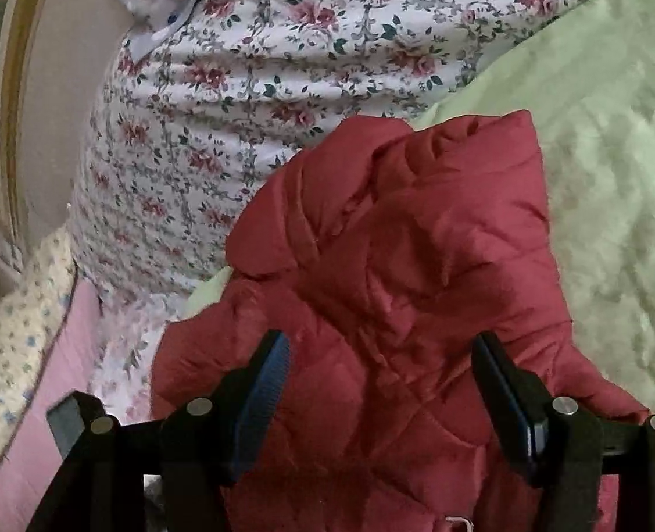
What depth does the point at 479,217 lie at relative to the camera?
0.171m

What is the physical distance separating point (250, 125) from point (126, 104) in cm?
18.8

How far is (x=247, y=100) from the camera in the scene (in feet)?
1.217

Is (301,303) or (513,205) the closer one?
(513,205)

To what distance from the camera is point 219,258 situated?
609 millimetres

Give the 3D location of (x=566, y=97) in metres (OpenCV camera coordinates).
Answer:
(0.185, -0.132, 0.212)

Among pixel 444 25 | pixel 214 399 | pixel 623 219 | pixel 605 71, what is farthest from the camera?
pixel 444 25

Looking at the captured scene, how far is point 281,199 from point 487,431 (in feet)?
1.026

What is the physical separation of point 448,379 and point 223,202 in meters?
0.423

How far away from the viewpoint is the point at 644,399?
0.111 metres

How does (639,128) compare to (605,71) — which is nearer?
(639,128)

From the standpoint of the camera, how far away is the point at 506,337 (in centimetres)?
15.9

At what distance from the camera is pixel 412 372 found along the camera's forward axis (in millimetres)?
197

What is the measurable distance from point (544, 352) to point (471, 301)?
48 mm

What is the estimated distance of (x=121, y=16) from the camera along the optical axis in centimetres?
46.3

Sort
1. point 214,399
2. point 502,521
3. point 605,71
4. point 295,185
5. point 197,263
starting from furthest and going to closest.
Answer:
point 197,263
point 295,185
point 605,71
point 502,521
point 214,399

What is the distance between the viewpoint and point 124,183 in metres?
0.499

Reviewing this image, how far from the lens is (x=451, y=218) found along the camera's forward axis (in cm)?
17.9

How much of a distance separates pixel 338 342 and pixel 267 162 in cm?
27.6

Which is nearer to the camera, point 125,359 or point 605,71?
point 605,71

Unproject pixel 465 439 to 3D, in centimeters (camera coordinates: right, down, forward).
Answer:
(6.5, 8.8, 15.4)

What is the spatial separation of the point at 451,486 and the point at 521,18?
15.05 inches

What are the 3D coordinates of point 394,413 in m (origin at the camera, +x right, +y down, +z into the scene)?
(0.036, 0.084, 0.189)
